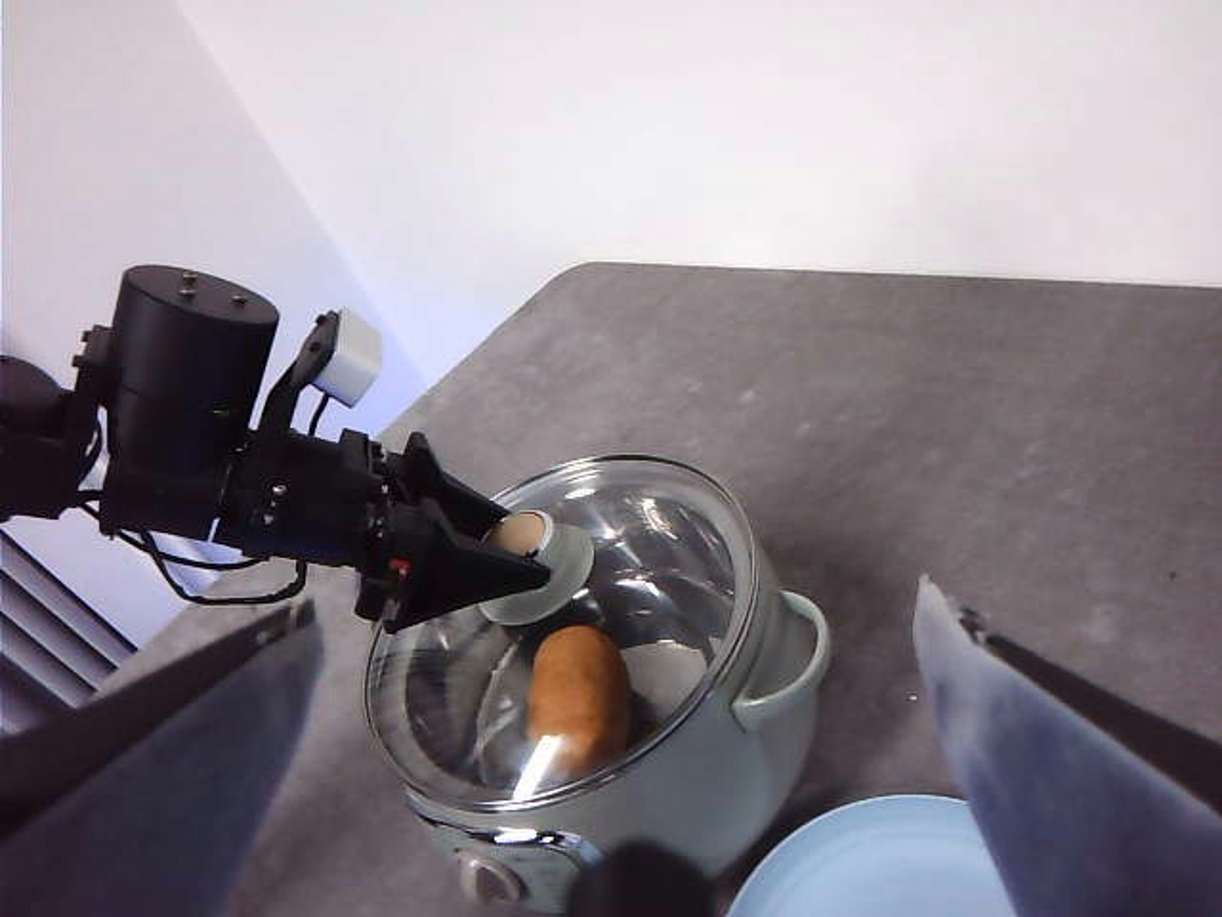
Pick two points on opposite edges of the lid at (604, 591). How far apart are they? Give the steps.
Physical span ≈ 23.3 cm
Endpoints: (423, 796), (706, 477)
Span in the image = √((706 - 423)² + (796 - 477)²) = 426 px
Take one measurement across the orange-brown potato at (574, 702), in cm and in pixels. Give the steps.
Physical span ≈ 5.7 cm
Endpoints: (529, 702), (629, 702)
Span in the image = 629 - 529 = 100 px
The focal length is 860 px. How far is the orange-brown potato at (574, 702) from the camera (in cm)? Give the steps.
Distance from the camera = focal length × physical span / span in the image = 860 × 5.7 / 100 = 49.0 cm
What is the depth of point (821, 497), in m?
0.66
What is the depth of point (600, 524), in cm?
56.1
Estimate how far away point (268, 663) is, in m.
0.11
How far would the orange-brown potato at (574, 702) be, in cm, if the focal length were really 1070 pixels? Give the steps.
Distance from the camera = focal length × physical span / span in the image = 1070 × 5.7 / 100 = 61.0 cm
